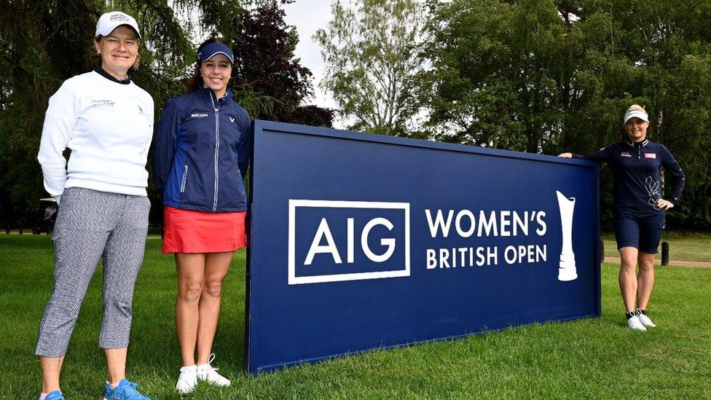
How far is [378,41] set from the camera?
1217 inches

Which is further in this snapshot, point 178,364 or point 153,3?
point 153,3

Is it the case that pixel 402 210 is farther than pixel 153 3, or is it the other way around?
pixel 153 3

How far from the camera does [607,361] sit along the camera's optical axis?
13.7 feet

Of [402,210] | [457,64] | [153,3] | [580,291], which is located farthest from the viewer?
[457,64]

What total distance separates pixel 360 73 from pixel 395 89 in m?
2.18

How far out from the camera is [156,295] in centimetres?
740

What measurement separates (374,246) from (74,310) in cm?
204

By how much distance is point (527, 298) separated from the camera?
5402 millimetres

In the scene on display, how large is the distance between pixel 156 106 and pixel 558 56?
26432 millimetres

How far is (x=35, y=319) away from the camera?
5.59 metres

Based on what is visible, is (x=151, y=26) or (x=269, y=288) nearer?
(x=269, y=288)

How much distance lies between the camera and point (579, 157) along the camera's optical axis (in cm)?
621

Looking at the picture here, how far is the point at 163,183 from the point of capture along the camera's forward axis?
11.1 feet

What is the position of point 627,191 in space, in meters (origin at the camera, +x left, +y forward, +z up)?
(-2.54, 5.63, 0.08)

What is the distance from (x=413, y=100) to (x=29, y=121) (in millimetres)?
24274

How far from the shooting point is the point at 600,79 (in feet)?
89.7

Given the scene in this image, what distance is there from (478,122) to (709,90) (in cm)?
1009

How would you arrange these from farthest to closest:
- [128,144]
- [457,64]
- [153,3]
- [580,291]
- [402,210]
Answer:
[457,64], [153,3], [580,291], [402,210], [128,144]

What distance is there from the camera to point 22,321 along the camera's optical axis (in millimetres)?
5480

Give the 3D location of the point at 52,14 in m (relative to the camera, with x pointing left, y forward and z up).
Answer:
(4.16, 8.28, 2.55)

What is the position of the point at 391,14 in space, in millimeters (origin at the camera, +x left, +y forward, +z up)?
(-1858, 31062, 9570)

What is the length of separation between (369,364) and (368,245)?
0.82 meters
